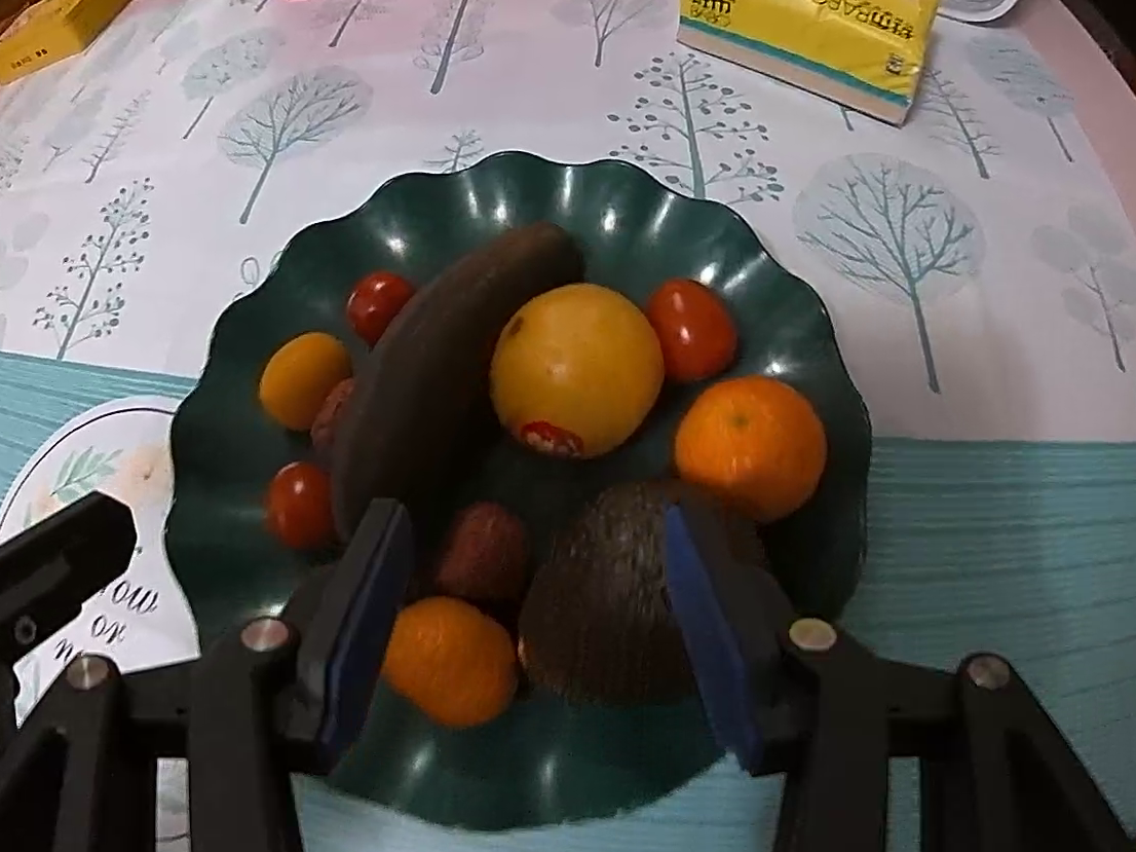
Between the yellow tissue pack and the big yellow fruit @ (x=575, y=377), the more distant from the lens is the yellow tissue pack.
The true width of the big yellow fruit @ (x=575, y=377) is 0.05m.
